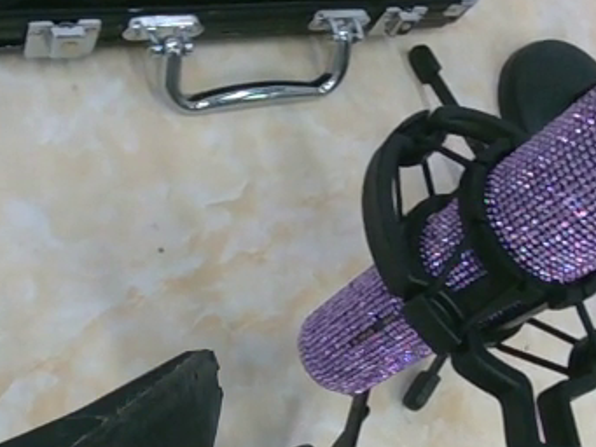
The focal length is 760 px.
farther from camera (the surface at (x=471, y=336) vs the surface at (x=103, y=369)): The surface at (x=103, y=369).
the surface at (x=558, y=275) / the surface at (x=304, y=297) distance: 199 mm.
measured depth of the surface at (x=304, y=297): 382 mm.
larger camera distance the surface at (x=142, y=409) or the surface at (x=158, y=311): The surface at (x=158, y=311).
extra depth of the surface at (x=56, y=262) over the surface at (x=558, y=275): 146 mm.
